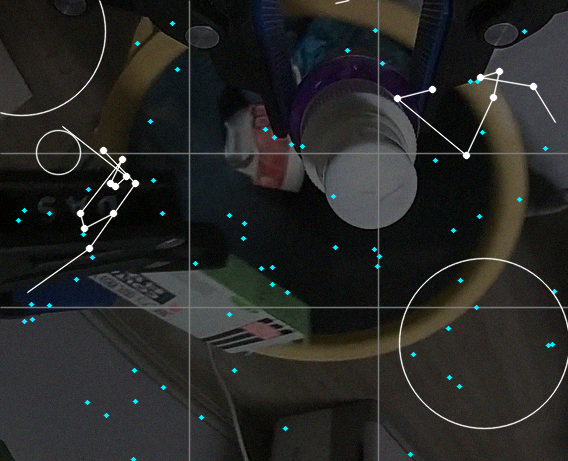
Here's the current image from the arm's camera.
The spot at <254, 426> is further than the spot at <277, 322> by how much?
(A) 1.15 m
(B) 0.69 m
B

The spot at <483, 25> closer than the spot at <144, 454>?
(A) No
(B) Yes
B

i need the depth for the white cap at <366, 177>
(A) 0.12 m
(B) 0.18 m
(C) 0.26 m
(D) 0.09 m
D

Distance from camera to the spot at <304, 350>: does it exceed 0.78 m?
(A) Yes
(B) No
B

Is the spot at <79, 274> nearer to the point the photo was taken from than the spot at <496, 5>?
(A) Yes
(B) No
B

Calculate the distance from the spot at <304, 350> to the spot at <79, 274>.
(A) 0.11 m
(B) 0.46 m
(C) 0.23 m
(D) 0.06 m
C

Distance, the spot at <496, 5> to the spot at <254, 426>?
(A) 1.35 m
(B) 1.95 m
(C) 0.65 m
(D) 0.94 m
D

